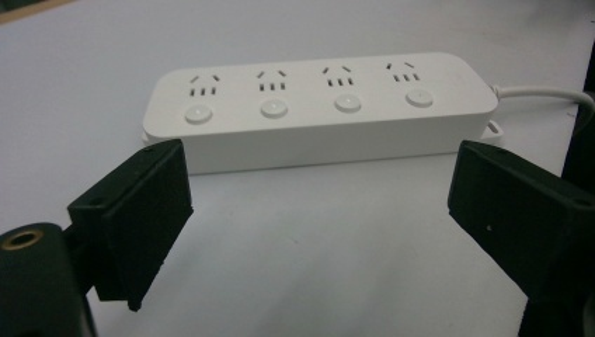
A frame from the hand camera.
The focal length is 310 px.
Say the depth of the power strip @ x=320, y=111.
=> 17.3 centimetres
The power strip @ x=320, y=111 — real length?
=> 20.1 centimetres
